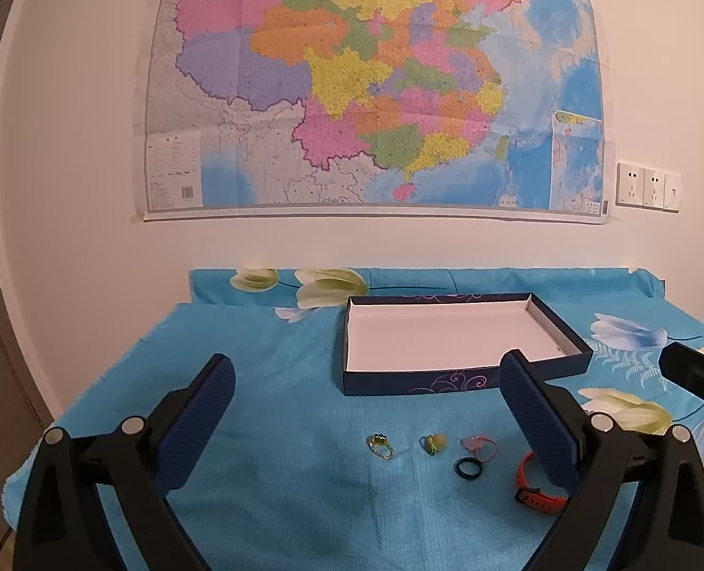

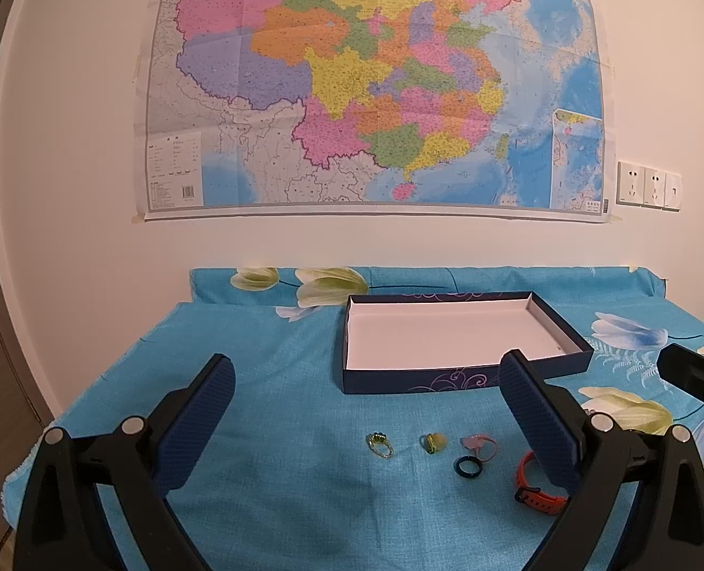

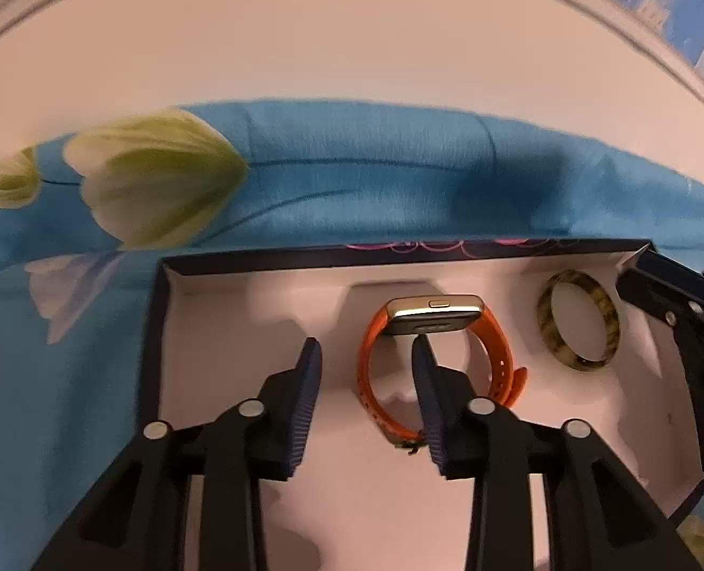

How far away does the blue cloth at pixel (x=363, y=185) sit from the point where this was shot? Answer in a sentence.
It's roughly 18.4 centimetres from the lens.

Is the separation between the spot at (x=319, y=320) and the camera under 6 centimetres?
Nope.

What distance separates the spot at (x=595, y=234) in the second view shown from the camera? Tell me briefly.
About 52.1 centimetres.

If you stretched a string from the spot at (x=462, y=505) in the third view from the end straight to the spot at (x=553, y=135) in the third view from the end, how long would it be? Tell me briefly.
Roughly 58.1 centimetres in a straight line.

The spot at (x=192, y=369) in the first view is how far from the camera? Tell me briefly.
35.2 centimetres, roughly.

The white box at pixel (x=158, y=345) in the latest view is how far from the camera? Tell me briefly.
Estimated at 11.1 centimetres.

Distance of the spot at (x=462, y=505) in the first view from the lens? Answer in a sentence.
It's 19.5 centimetres away.

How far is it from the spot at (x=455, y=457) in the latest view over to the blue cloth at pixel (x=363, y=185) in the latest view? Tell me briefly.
Estimated: 15.3 centimetres.

